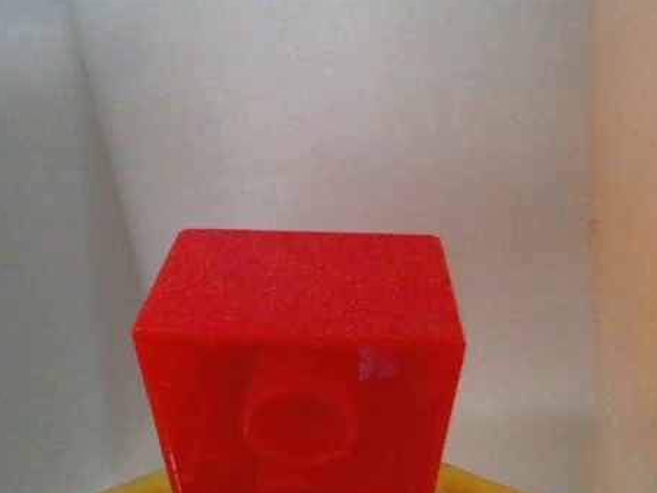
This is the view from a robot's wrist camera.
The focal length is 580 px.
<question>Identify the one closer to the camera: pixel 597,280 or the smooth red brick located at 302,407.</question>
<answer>The smooth red brick located at 302,407.</answer>
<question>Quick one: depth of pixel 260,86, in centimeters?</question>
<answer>11.7 cm.</answer>
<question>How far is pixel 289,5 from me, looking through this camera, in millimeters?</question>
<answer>112 mm.</answer>
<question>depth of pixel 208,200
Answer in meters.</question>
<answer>0.126 m.</answer>
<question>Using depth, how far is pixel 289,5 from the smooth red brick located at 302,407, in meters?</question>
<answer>0.083 m.</answer>
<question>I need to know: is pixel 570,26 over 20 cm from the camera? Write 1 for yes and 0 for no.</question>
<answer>0</answer>
